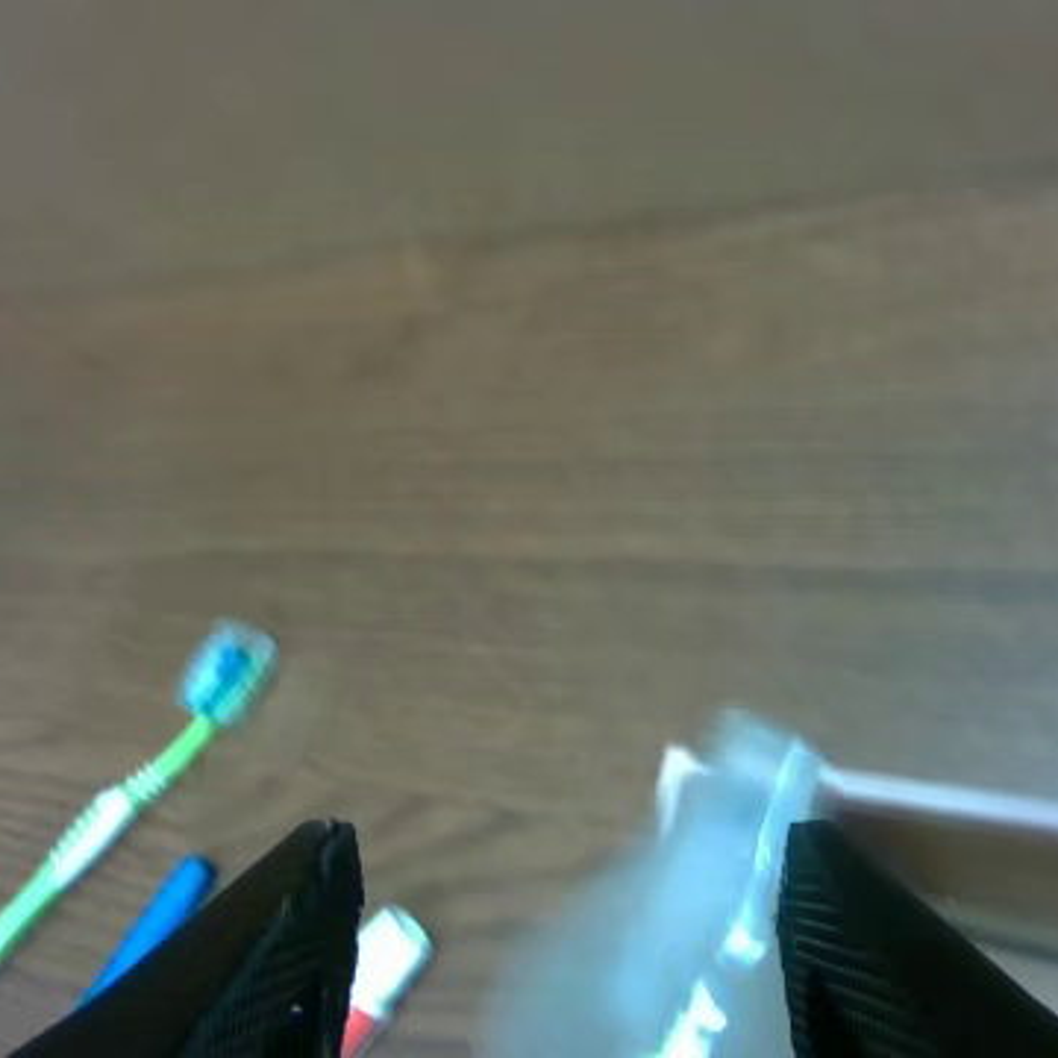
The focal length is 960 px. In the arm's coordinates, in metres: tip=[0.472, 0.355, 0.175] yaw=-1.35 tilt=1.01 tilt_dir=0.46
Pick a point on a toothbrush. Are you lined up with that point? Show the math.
Toothbrush: pixel (230, 665)
Where the gripper would land if lowered straight down: (812, 1005)
Offset right in the picture ≈ -0.193 m
Offset up in the picture ≈ 0.115 m
Picture right, in the arm's axes = (cos(yaw), sin(yaw)) = (cos(-1.35), sin(-1.35)) = (0.219, -0.976)
Picture up, in the arm's axes = (-sin(yaw), cos(yaw)) = (0.976, 0.219)
Move = offset right × picture right + offset up × picture up = -0.193 × (0.219, -0.976) + 0.115 × (0.976, 0.219) = (0.070, 0.214) m
Target = tip + move = (0.472, 0.355) + (0.070, 0.214) = (0.542, 0.569) m
Distance to move = √(0.070² + 0.214²) = 0.225 m
Lined up (within 0.02 m)? 0.225 ≥ 0.02, so no
